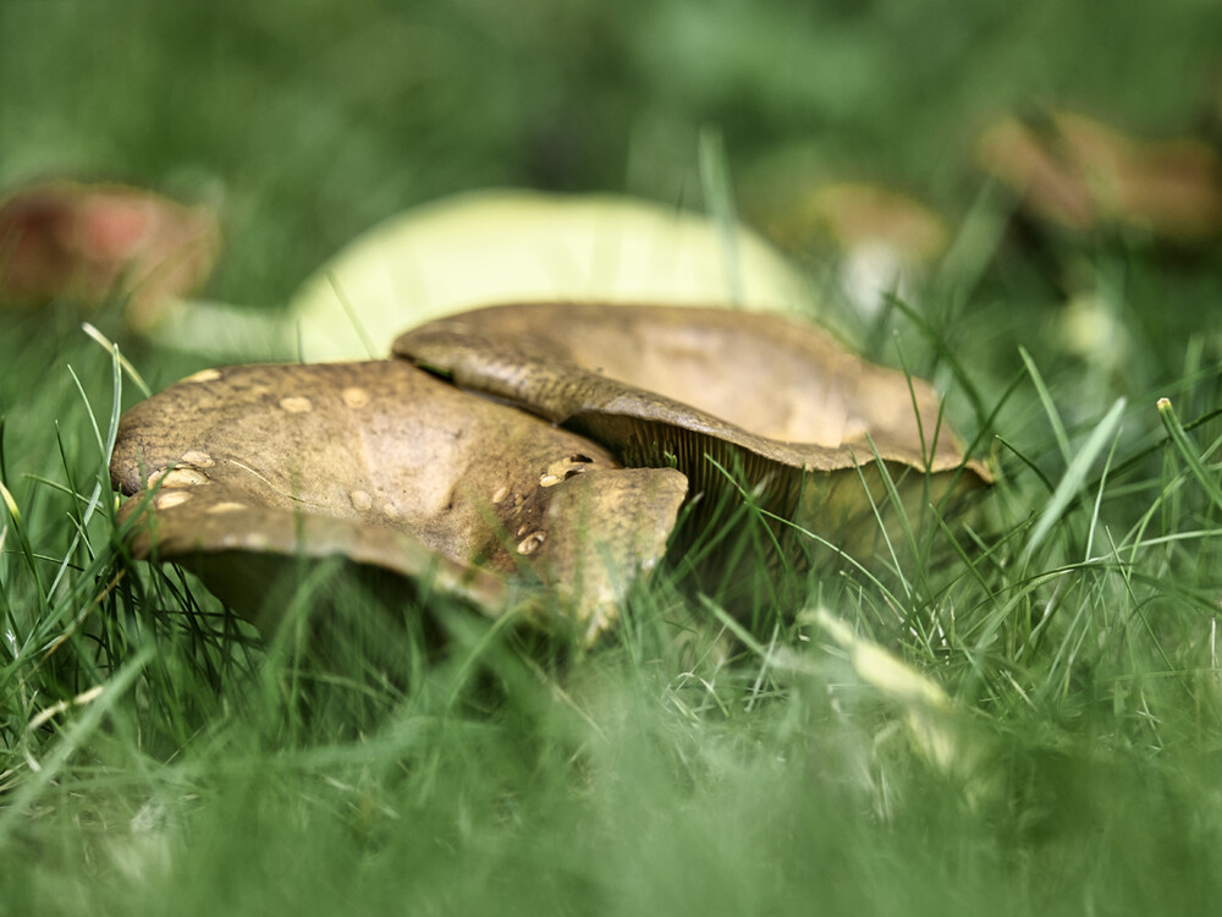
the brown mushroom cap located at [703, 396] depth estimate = 25.9 centimetres.
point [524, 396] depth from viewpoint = 23.6 centimetres.
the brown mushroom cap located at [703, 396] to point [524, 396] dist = 3.5 centimetres.
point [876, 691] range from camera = 21.2 centimetres.
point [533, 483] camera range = 22.4 centimetres.
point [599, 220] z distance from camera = 36.7 centimetres.
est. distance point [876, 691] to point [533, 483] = 5.1 centimetres.
